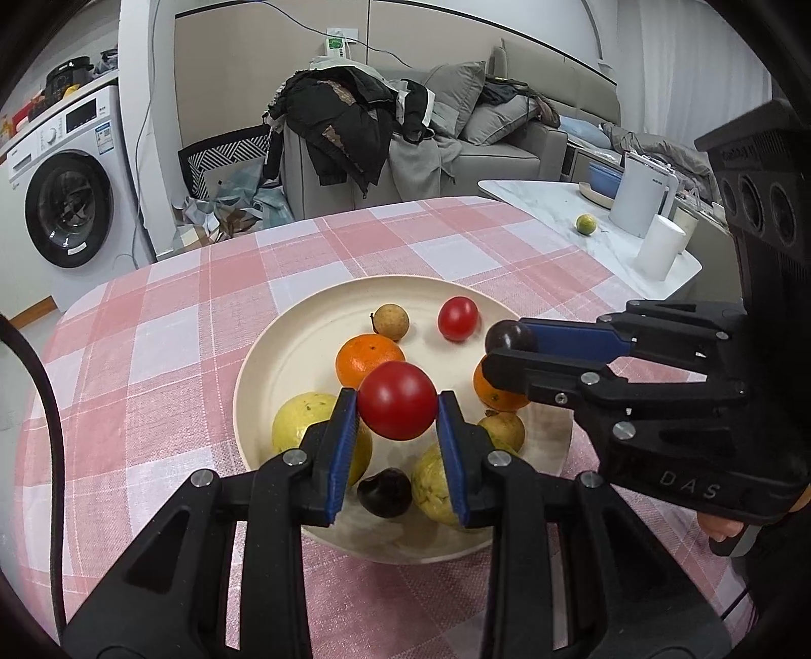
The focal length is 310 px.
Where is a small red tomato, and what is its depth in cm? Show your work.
Location: (398, 403)
Endpoints: (372, 371), (424, 432)
Size in pixels = √((424 − 372)² + (432 − 371)²) = 80 px
Real size ≈ 2.9 cm
Distance from the camera = focal length × real size / size in pixels = 310 × 2.9 / 80 = 11.2 cm
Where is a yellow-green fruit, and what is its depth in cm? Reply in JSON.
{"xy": [310, 408], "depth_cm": 12.8}
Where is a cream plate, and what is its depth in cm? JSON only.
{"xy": [291, 360], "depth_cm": 19.6}
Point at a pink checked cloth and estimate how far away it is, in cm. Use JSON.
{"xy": [145, 358], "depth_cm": 19.6}
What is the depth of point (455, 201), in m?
0.44
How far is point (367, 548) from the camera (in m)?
0.11
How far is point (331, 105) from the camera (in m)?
0.76
